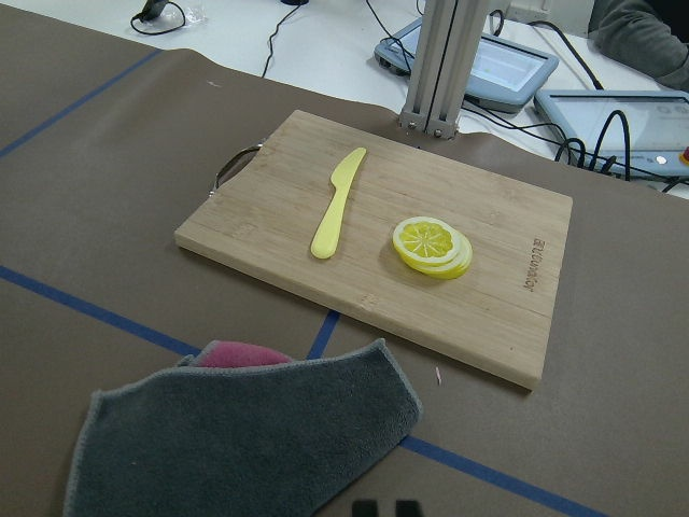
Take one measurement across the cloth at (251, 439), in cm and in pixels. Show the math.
Real span ≈ 22.7 cm
Edge pixels: (72, 464), (419, 417)
Apparent span = √((419 - 72)² + (464 - 417)²) = 350 px
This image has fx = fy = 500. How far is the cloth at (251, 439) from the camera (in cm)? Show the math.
Distance from the camera = focal length · real span / apparent span = 500 · 22.7 / 350 = 32.4 cm
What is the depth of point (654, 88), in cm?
97.1
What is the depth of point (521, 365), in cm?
38.0
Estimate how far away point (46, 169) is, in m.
0.51
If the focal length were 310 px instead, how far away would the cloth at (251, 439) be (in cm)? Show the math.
Distance from the camera = focal length · real span / apparent span = 310 · 22.7 / 350 = 20.1 cm
